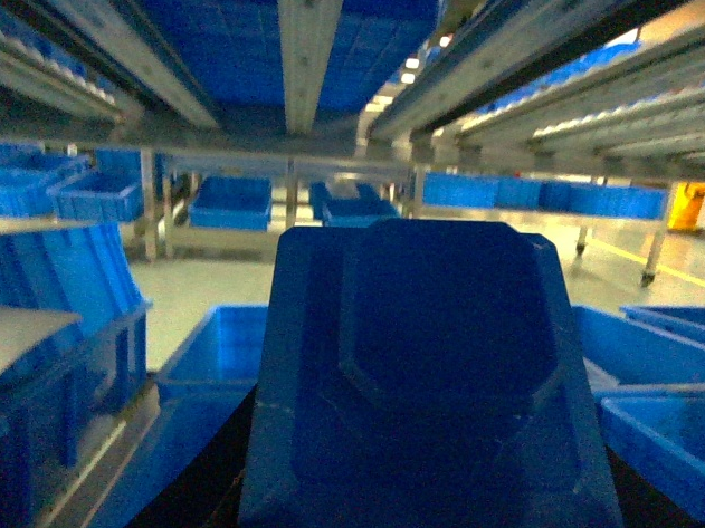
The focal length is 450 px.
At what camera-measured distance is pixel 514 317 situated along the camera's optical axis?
66 mm

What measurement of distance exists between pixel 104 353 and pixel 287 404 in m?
0.73

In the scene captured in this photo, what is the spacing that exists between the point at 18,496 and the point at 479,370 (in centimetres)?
58.4

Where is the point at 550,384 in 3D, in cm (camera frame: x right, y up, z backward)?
(2.8, -1.7, -6.3)

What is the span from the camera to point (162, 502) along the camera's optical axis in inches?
2.40

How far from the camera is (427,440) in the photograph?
62 mm

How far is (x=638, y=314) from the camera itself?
0.97m

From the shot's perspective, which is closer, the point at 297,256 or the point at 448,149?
the point at 297,256

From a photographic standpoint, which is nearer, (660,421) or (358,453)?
(358,453)

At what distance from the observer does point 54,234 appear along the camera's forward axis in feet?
1.99

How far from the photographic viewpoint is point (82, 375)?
0.60 metres

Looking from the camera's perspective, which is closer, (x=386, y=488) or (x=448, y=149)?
(x=386, y=488)

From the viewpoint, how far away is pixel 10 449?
45.4 centimetres

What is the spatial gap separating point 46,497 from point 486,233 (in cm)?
63.7

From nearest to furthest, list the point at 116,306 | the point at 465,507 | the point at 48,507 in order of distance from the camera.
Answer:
the point at 465,507, the point at 48,507, the point at 116,306

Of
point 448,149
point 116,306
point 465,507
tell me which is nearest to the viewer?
point 465,507

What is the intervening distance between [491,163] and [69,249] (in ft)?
2.26

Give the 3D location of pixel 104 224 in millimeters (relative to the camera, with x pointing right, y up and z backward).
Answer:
(-411, 65, -757)

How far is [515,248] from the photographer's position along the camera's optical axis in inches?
2.81

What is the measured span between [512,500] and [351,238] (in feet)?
0.14

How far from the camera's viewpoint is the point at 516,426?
0.06 metres

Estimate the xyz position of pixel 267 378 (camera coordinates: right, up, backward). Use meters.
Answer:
(-0.012, -0.016, -0.063)
